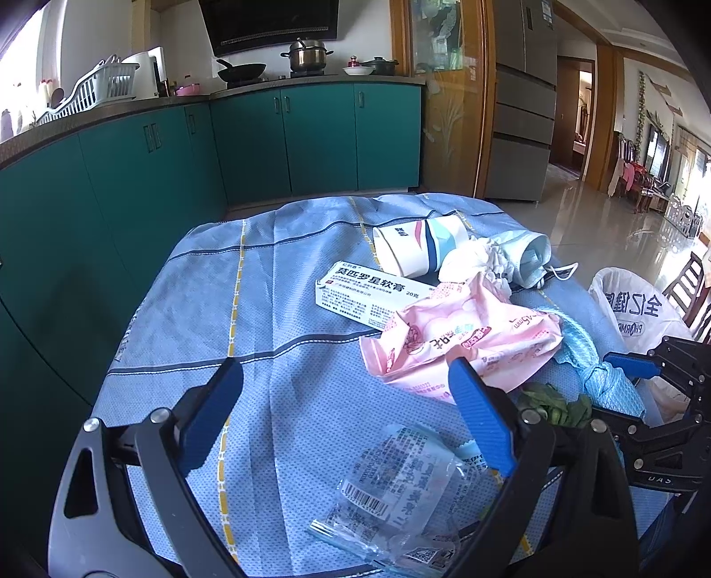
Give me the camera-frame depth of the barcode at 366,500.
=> Roughly 3.8 in from the viewpoint.
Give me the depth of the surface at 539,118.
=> Roughly 50.9 in from the viewpoint.
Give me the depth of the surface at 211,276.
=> Roughly 11.2 in from the viewpoint.
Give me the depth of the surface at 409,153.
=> Roughly 63.2 in from the viewpoint.
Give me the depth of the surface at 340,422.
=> Roughly 6.3 in from the viewpoint.
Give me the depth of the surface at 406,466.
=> Roughly 4.1 in from the viewpoint.
